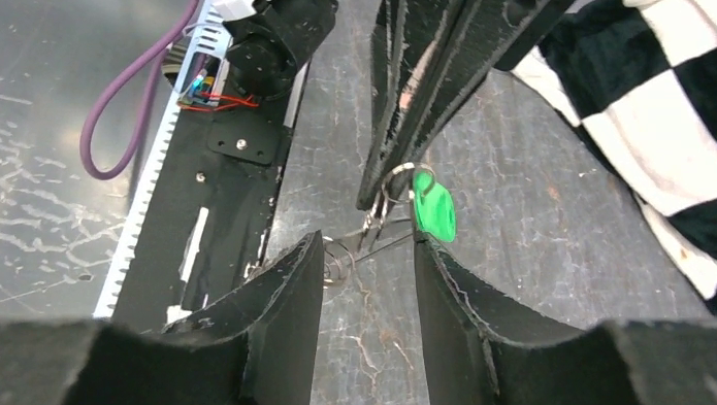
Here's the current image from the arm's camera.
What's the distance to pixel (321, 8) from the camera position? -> 0.382 meters
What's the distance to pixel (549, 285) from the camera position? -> 0.524 meters
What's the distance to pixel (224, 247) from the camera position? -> 0.441 meters
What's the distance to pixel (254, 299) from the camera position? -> 0.090 meters
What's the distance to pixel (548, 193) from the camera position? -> 0.557 meters
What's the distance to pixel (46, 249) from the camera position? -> 0.401 meters
